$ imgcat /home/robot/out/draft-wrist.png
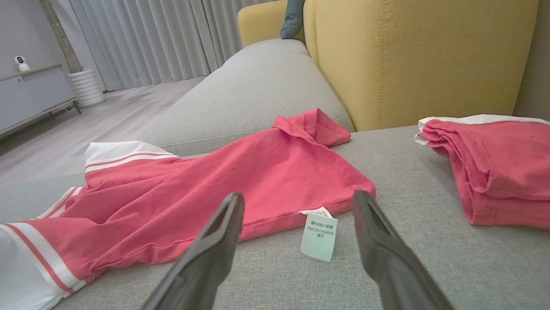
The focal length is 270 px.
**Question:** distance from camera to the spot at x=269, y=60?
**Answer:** The spot at x=269, y=60 is at a depth of 55 inches.

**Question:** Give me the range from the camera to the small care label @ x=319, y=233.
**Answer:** The small care label @ x=319, y=233 sits 8 inches from the camera.

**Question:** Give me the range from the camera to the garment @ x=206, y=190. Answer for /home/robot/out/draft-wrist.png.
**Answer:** Seen from the camera, the garment @ x=206, y=190 lies at a depth of 11 inches.

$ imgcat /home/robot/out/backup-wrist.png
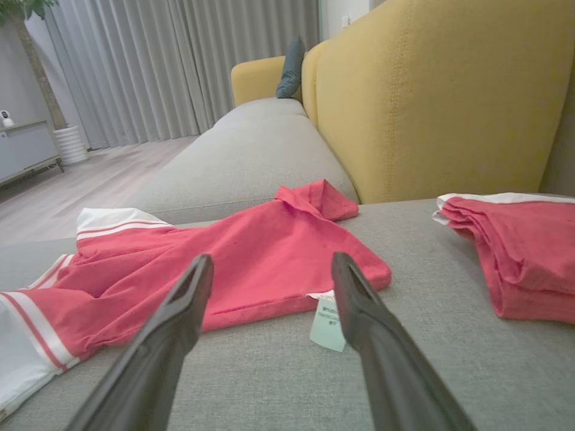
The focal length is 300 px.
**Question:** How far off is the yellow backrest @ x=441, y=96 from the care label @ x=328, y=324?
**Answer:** The yellow backrest @ x=441, y=96 lies at a distance from the care label @ x=328, y=324 of about 17 inches.

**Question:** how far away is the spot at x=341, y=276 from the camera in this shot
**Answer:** In camera coordinates, the spot at x=341, y=276 has a depth of 4 inches.

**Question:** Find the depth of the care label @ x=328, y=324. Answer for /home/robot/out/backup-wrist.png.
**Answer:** The range from the camera to the care label @ x=328, y=324 is 8 inches.

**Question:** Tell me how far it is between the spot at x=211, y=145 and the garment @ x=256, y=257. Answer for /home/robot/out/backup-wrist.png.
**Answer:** Between the spot at x=211, y=145 and the garment @ x=256, y=257, the distance is 33 inches.

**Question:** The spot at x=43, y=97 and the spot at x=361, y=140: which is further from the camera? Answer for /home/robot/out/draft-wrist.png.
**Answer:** Of the two, the spot at x=43, y=97 and the spot at x=361, y=140, the farther is the spot at x=43, y=97.

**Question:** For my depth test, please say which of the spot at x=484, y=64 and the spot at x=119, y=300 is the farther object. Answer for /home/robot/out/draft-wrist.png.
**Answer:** Out of the spot at x=484, y=64 and the spot at x=119, y=300, the one further from the camera is the spot at x=484, y=64.

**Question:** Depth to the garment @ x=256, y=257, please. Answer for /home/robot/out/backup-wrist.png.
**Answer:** The z-distance from the camera to the garment @ x=256, y=257 is 12 inches.

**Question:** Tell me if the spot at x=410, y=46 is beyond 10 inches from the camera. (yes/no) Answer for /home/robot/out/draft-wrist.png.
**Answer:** yes

